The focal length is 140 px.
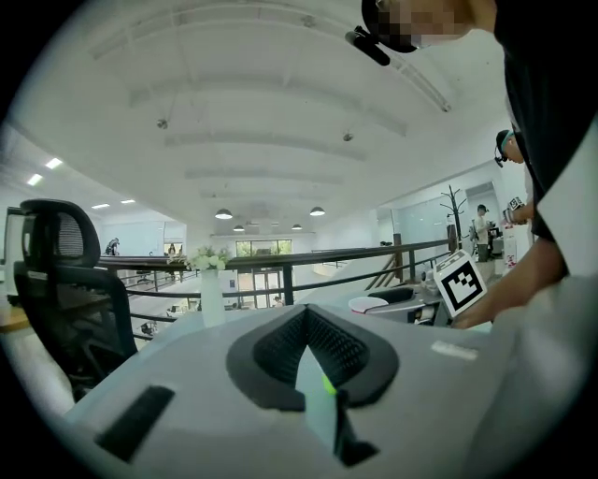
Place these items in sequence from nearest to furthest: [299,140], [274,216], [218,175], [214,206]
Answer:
[299,140] → [218,175] → [214,206] → [274,216]

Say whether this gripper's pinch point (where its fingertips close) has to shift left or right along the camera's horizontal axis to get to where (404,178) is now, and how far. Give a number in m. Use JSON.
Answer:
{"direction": "right", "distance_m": 2.375}

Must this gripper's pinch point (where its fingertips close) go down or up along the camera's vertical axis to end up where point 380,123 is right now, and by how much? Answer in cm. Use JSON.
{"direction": "up", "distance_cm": 243.7}

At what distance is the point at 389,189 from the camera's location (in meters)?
3.276

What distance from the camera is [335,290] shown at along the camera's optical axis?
260.6cm

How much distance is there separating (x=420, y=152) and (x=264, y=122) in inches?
135.02

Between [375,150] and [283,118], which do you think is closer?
[283,118]

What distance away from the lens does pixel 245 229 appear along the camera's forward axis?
20.248ft

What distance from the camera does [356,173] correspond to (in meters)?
4.384

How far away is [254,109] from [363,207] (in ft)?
12.662

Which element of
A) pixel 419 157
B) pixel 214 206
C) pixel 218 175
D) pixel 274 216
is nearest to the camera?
pixel 419 157

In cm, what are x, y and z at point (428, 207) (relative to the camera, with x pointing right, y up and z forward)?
(407.1, 98.9, 370.5)

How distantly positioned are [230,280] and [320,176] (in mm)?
6417

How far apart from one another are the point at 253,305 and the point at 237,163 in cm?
659.0

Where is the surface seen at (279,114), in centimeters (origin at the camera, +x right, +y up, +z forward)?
(-49.3, 249.3, 231.6)

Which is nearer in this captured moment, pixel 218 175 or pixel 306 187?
pixel 218 175

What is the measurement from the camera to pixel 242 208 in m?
5.884

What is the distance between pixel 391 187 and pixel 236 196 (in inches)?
202.74

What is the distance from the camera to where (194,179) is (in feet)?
12.071

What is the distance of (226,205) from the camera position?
5329 mm

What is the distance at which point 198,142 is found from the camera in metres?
2.526

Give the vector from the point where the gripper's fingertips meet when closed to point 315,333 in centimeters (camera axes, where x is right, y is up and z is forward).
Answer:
(0.1, -2.0, -1.4)

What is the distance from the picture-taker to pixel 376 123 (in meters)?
2.289

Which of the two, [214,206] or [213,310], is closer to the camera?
[213,310]

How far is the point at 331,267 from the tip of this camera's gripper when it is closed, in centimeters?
611.3

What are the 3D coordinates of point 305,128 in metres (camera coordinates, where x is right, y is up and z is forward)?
(0.021, 2.467, 2.744)

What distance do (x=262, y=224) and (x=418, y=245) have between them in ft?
19.711
